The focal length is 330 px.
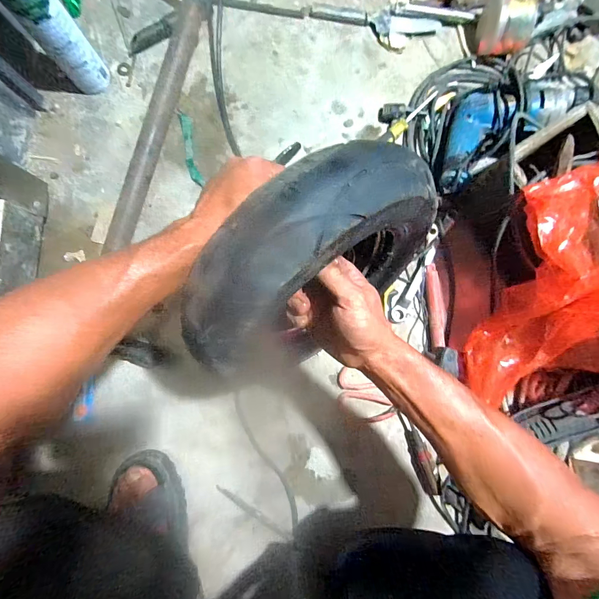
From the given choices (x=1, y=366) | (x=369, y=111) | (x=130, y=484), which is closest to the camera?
(x=1, y=366)

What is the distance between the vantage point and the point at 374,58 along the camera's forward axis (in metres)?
0.614

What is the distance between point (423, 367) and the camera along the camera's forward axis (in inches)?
12.42

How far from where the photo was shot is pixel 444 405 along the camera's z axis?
0.313m

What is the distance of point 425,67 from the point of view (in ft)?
1.984

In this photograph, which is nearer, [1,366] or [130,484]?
[1,366]

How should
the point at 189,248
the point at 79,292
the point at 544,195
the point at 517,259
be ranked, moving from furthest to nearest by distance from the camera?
the point at 517,259 > the point at 544,195 > the point at 189,248 > the point at 79,292

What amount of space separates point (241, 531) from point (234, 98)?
2.502ft

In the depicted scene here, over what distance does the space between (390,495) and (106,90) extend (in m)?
0.866

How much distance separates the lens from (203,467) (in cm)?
55.5

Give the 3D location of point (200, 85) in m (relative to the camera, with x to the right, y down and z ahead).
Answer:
(-0.181, -0.392, 0.615)

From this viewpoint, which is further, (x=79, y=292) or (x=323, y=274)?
(x=323, y=274)

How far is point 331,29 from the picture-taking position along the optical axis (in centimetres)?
61.9

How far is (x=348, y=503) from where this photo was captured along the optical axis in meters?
0.539

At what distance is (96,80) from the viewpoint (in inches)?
23.09

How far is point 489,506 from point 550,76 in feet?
2.411

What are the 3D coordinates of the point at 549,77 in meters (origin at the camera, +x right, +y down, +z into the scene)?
(0.466, -0.412, 0.596)

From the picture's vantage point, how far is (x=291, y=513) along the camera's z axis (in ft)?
1.754

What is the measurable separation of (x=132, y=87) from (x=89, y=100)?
0.078 m

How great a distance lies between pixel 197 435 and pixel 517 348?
0.521 m

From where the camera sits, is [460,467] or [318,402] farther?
[318,402]

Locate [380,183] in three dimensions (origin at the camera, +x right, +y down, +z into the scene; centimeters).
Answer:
(6.6, -9.3, 26.3)

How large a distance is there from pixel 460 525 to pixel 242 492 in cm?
36.4
